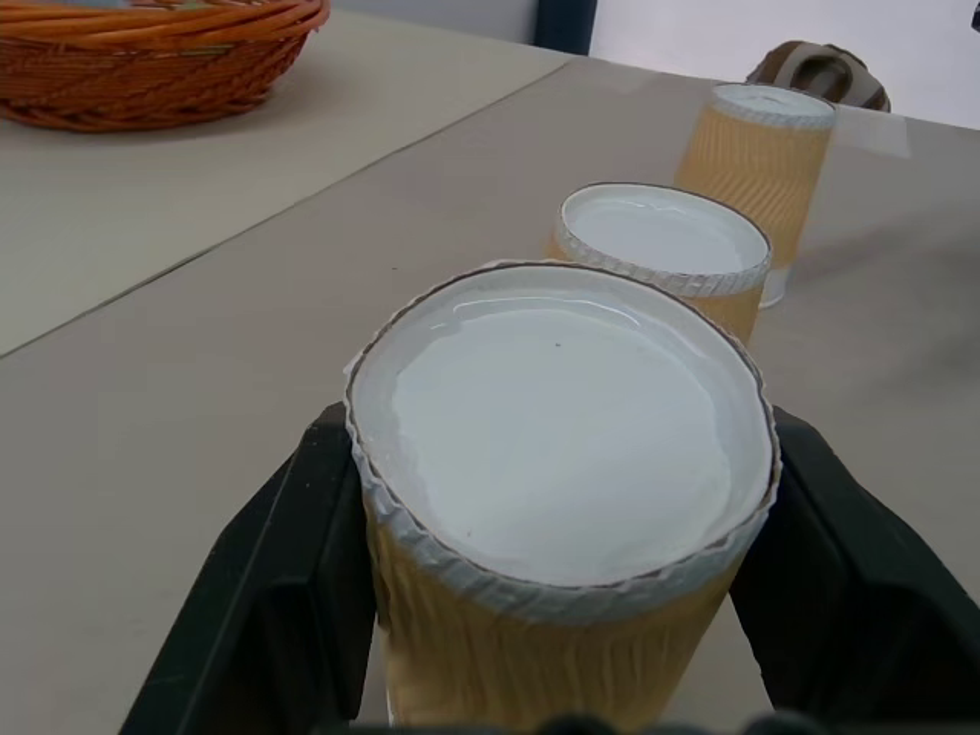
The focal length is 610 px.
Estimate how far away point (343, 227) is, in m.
0.30
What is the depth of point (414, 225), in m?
0.31
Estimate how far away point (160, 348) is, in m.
0.22
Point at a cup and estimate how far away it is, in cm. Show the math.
Pixel: (559, 507)
Opposite edges: (363, 496), (775, 496)
Size in the image = 775 − 363 = 412 px
Actual size ≈ 4.6 cm
Depth = focal length × actual size ÷ size in the image = 610 × 4.6 ÷ 412 = 6.8 cm
